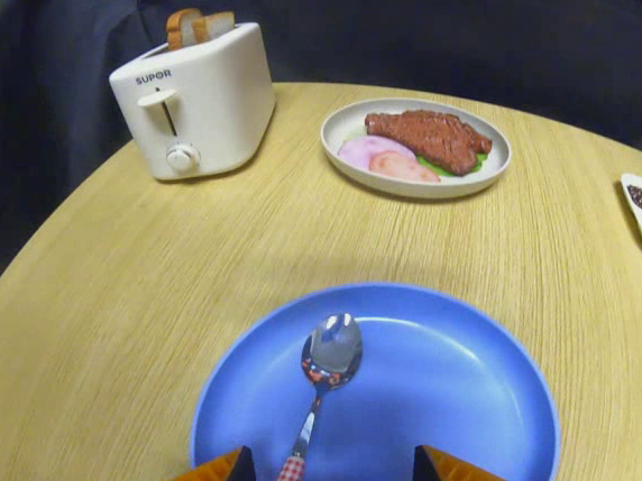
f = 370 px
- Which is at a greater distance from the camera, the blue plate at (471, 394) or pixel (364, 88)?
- Pixel (364, 88) is more distant.
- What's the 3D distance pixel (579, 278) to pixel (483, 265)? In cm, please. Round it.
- About 9 centimetres, straight-line.
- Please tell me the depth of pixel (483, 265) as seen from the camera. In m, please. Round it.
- 0.27 metres.
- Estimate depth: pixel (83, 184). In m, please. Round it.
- Its depth is about 0.44 metres.
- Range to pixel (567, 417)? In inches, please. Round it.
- It's 7 inches away.
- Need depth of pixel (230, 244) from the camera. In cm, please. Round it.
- Roughly 31 centimetres from the viewpoint.
